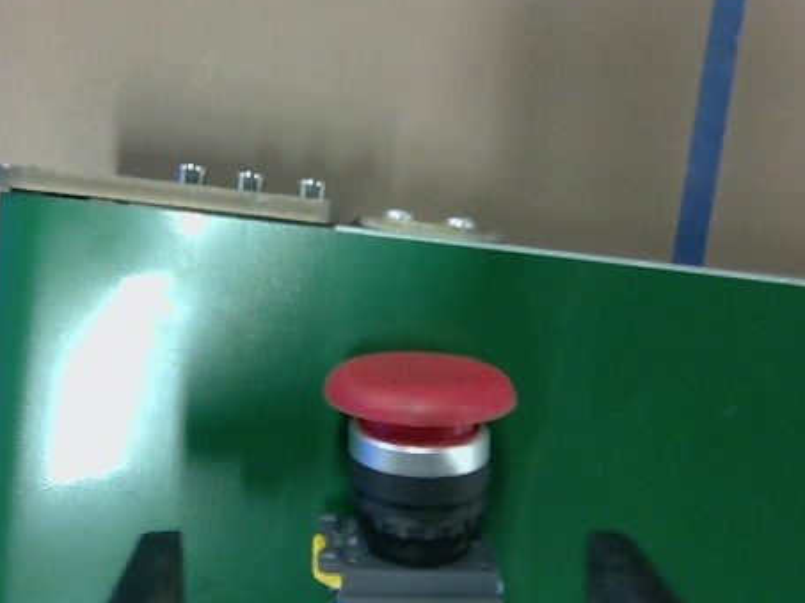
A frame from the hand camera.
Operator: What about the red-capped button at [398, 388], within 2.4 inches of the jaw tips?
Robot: Yes
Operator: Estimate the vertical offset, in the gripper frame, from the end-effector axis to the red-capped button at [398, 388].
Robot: 1.1 inches up
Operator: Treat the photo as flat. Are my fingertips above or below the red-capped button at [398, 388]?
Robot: Below
